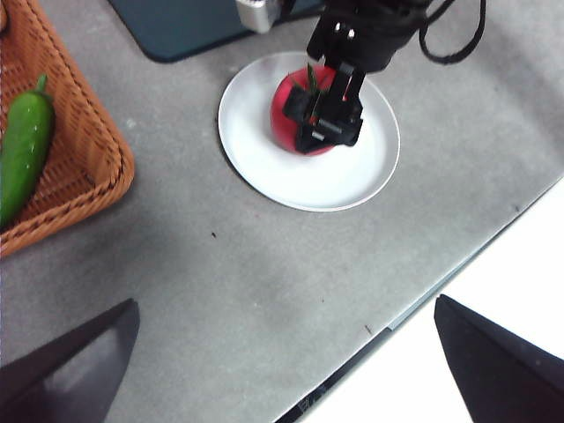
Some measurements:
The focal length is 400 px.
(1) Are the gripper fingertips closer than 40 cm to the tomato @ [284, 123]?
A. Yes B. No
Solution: A.
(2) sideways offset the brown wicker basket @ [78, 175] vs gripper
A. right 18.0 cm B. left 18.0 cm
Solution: B.
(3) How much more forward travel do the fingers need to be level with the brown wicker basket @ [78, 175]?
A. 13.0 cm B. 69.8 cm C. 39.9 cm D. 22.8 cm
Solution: D.
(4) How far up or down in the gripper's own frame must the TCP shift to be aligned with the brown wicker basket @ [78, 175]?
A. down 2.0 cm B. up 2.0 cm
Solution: A.
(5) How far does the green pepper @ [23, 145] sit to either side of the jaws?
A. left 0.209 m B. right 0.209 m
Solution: A.
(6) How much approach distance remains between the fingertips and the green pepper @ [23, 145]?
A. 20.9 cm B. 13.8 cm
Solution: A.
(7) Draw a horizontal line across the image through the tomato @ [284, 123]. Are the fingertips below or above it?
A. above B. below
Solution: B.
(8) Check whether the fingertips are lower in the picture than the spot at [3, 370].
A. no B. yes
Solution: A.
